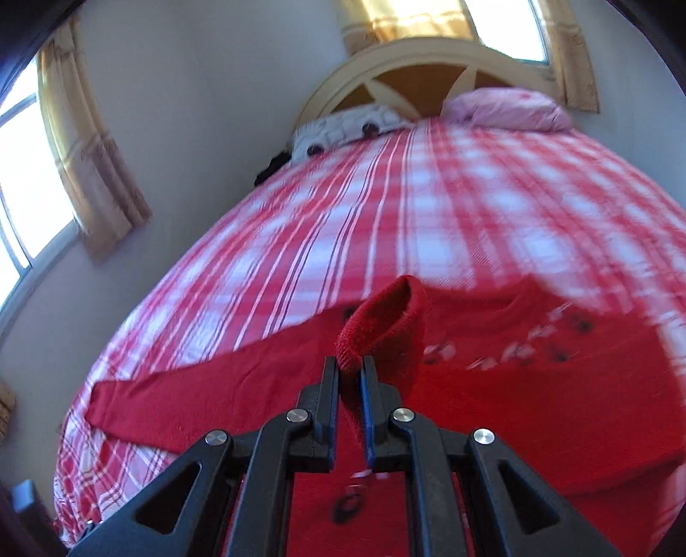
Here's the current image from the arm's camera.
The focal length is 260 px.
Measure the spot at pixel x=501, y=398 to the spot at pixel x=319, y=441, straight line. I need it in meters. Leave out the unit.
0.18

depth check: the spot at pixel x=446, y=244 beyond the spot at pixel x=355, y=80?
no

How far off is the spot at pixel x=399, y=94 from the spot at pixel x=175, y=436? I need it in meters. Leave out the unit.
1.71

